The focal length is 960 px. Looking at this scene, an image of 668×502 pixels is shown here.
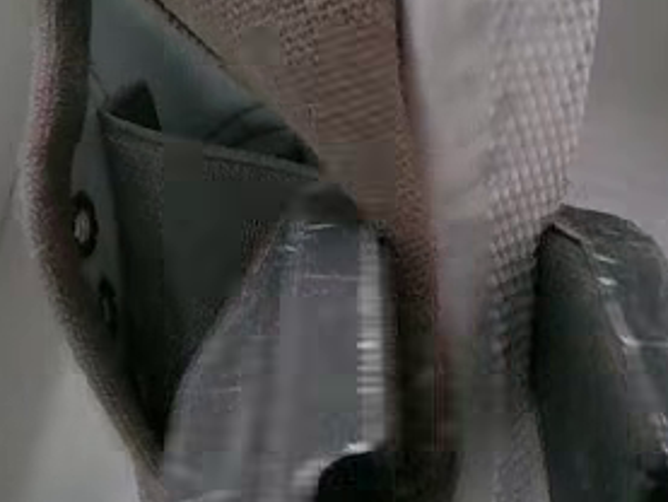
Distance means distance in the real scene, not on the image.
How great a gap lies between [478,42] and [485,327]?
0.02m

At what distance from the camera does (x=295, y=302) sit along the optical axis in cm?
7.0

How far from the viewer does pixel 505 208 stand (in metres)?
0.08

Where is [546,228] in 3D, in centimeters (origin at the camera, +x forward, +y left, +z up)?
(8.2, -1.8, 0.2)

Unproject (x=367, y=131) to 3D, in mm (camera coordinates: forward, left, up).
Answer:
(75, -3, 9)

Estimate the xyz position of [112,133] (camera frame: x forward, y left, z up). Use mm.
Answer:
(121, 28, 15)

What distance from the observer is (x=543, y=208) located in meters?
0.08

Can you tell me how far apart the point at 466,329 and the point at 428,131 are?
1.8 centimetres

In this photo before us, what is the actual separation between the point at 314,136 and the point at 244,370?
21 mm

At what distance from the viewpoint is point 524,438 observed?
90 mm

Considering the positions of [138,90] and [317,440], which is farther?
[138,90]

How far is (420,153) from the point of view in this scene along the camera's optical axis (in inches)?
2.96

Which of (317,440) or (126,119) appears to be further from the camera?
(126,119)

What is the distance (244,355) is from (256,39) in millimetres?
25

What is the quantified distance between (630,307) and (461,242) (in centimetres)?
1.5

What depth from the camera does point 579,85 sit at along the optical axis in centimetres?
8.0

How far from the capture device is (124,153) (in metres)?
0.12

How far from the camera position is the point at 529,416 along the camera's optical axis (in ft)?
0.29

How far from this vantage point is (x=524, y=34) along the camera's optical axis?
7.5cm

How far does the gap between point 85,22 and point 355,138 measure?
50 mm
